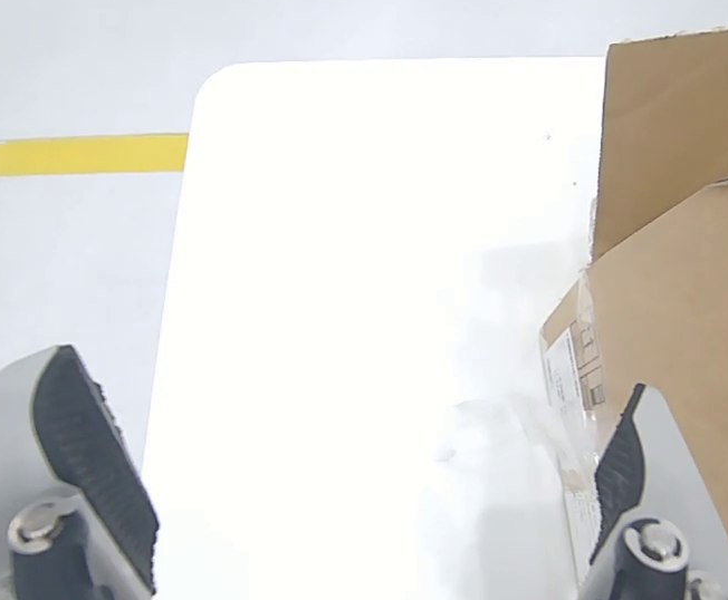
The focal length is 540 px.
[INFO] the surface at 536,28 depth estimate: 50.6 inches
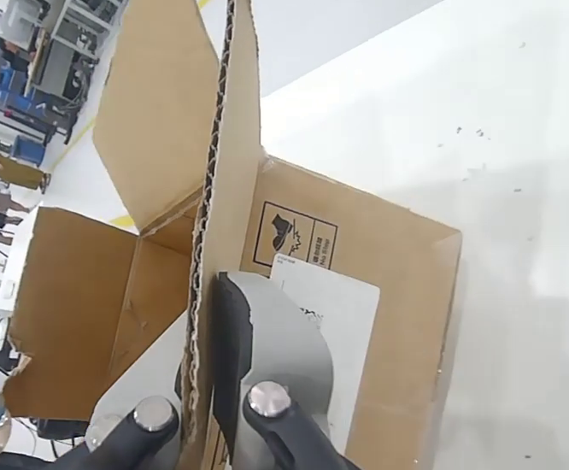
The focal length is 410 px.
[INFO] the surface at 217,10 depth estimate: 104.6 inches
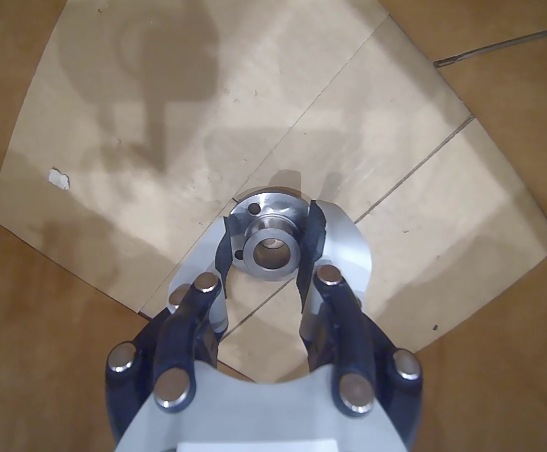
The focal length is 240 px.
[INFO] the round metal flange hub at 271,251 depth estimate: 5.3 inches
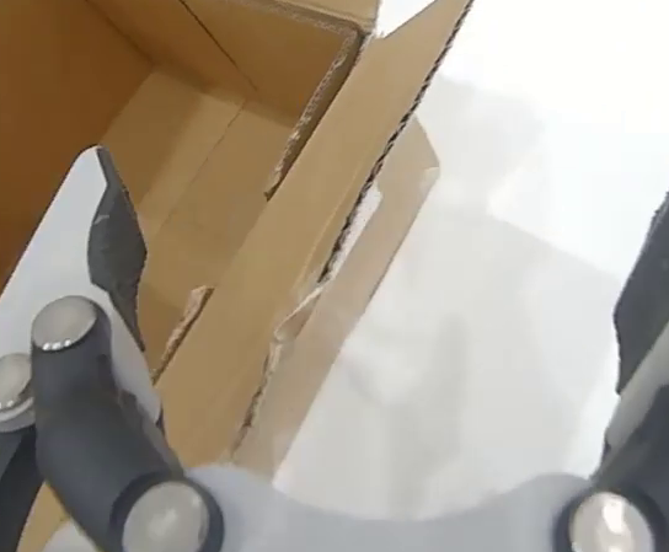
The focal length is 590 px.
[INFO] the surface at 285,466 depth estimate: 16.0 inches
